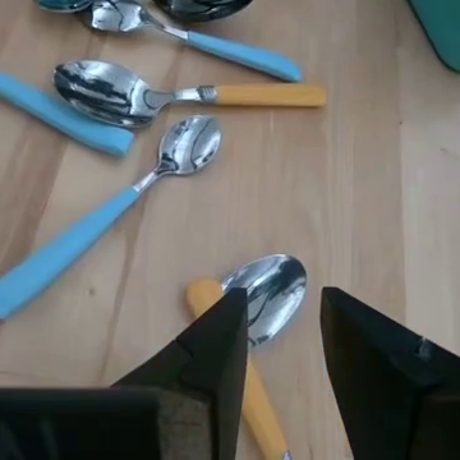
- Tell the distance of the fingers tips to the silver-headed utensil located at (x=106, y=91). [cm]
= 16.5
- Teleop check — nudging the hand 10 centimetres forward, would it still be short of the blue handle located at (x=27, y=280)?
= No.
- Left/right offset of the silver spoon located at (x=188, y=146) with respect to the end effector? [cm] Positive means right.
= -4.3
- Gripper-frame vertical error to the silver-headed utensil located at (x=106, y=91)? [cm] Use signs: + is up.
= 4.8
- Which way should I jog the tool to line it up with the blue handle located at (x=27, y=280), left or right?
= left
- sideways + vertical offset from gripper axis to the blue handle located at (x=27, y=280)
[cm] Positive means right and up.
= [-10.6, -2.8]
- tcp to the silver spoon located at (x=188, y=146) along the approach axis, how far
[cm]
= 14.3
